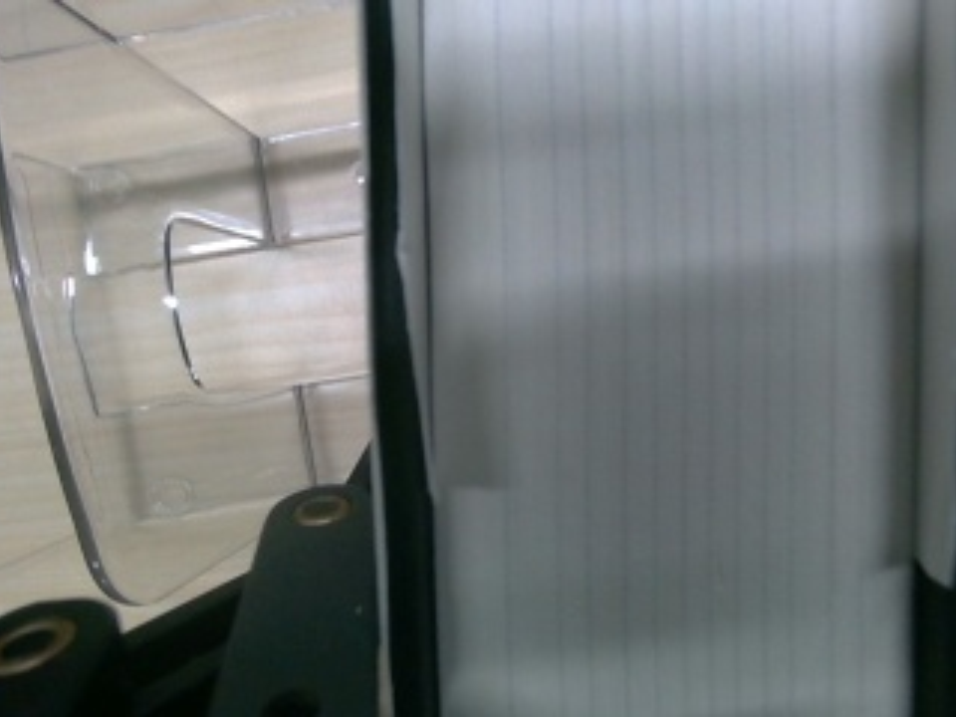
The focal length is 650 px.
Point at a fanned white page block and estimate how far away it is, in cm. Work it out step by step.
Position in the image: (667, 345)
Opposite edges: (422, 358), (918, 358)
Span in the image = 918 - 422 = 496 px
True span ~ 4.4 cm
Depth = focal length * true span / span in the image = 650 * 4.4 / 496 = 5.8 cm
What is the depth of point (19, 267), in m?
0.123
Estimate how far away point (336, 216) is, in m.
0.252
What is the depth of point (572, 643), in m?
0.061
